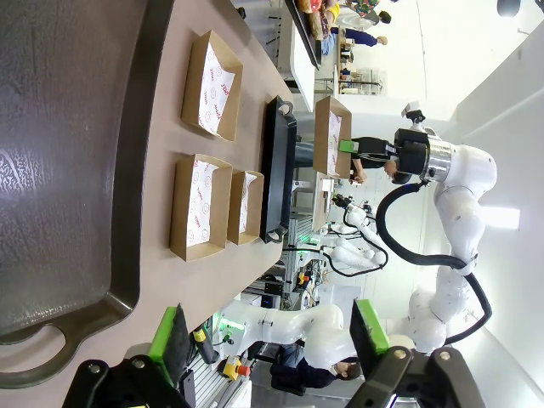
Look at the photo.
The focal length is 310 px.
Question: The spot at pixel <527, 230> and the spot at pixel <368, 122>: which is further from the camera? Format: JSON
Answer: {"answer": "spot at pixel <368, 122>"}

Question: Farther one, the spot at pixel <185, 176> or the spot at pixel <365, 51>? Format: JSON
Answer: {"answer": "spot at pixel <365, 51>"}

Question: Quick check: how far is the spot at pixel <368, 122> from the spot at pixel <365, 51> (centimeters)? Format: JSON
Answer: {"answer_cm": 116.1}

